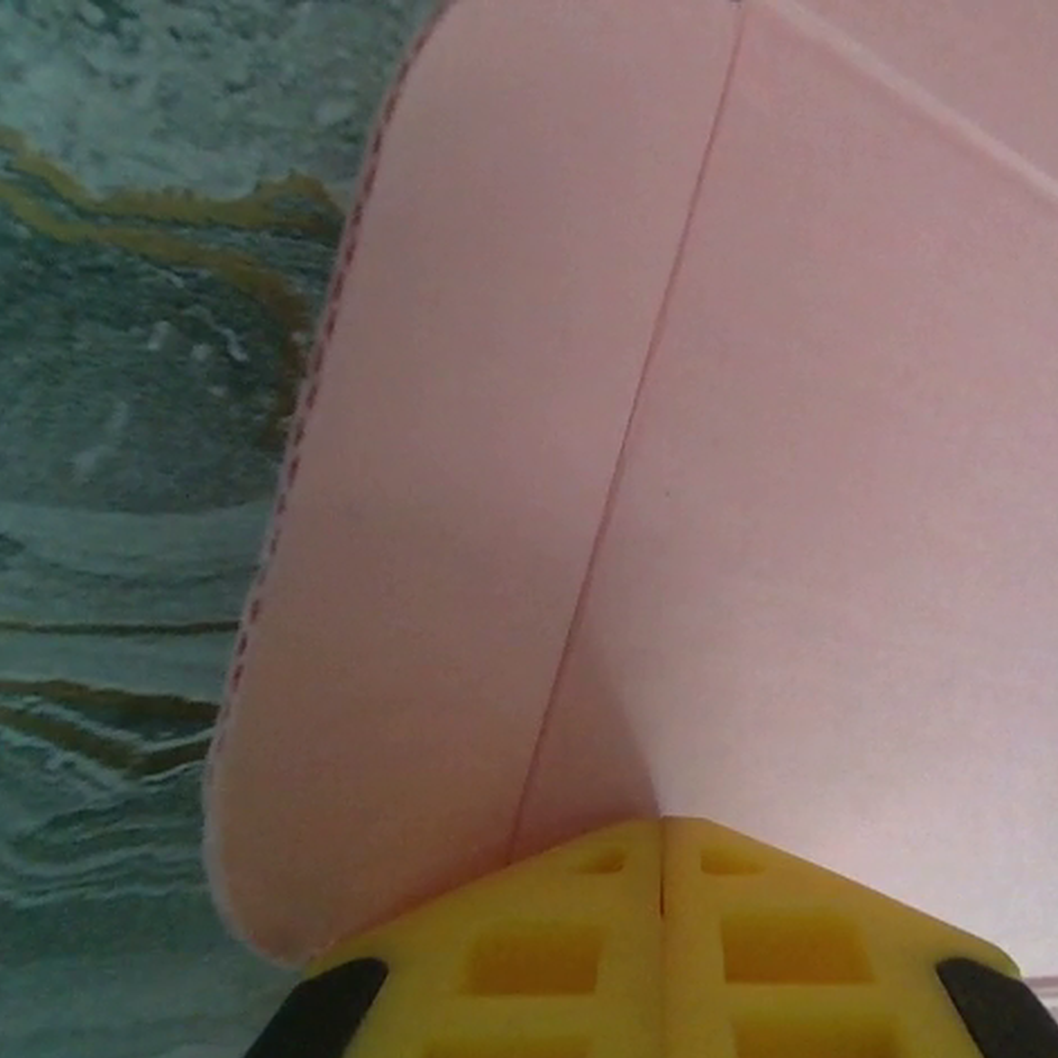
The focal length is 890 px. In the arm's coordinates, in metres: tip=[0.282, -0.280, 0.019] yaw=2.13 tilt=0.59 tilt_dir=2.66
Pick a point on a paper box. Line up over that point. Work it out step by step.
Paper box: at (821, 450)
Where the gripper would land: (646, 862)
Offset right in the picture ≈ 0.020 m
Offset up in the picture ≈ 0.044 m
Picture right, in the arm's axes = (cos(yaw), sin(yaw)) = (cos(2.13), sin(2.13)) = (-0.531, 0.848)
Picture up, in the arm's axes = (-sin(yaw), cos(yaw)) = (-0.848, -0.531)
Move = offset right · picture right + offset up · picture up = 0.020 · (-0.531, 0.848) + 0.044 · (-0.848, -0.531) = (-0.048, -0.006) m
New position = tip + move = (0.282, -0.280) + (-0.048, -0.006) = (0.234, -0.286) m
Length of the move = √((-0.048)² + (-0.006)²) = 0.048 m
Lined up to begin with (within 0.02 m)? 0.048 ≥ 0.02, so no
